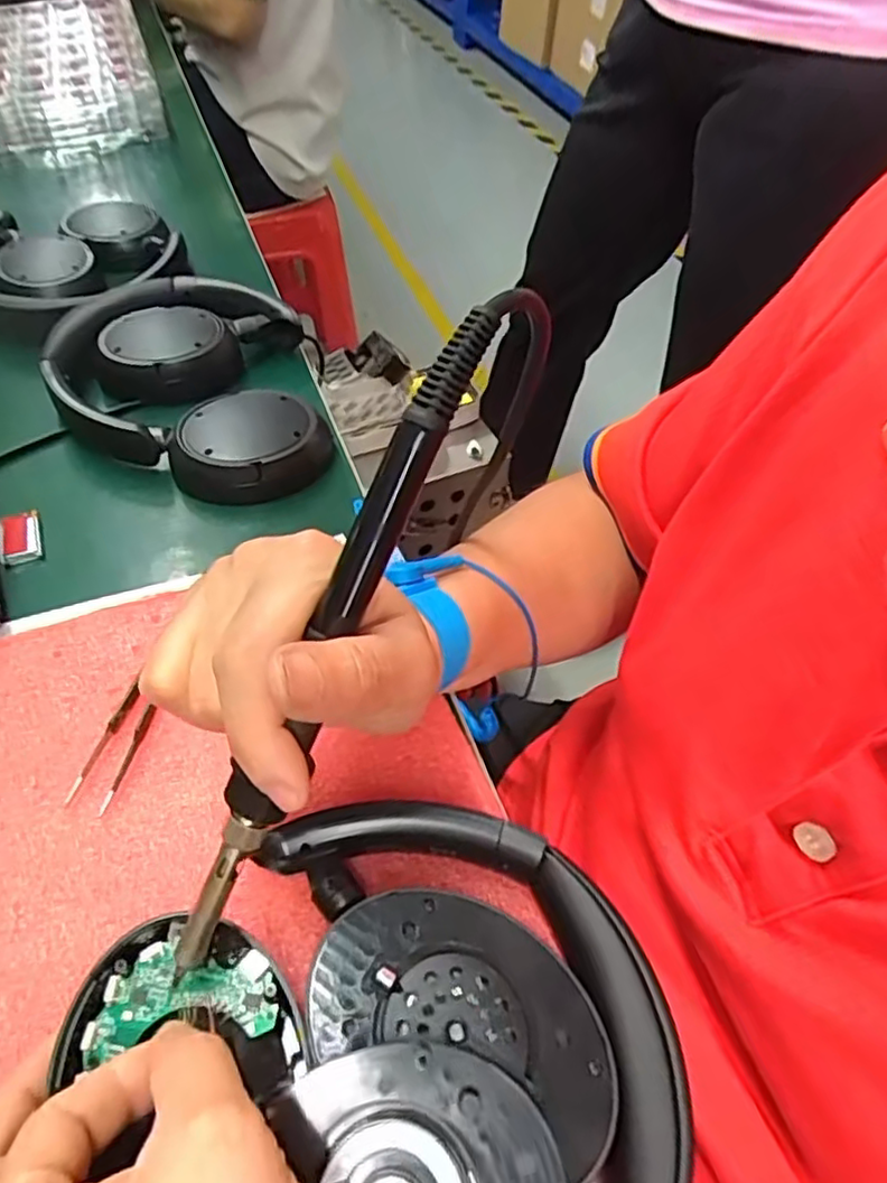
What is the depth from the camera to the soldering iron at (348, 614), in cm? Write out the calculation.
Edge pixels: (522, 288), (179, 978)
True size across the line of sight ≈ 21.4 cm
Size in the image = √((522 − 179)² + (978 − 288)²) = 771 px
Focal length ≈ 730 px
Depth = focal length × true size ÷ size in the image = 730 × 21.4 ÷ 771 = 20.3 cm
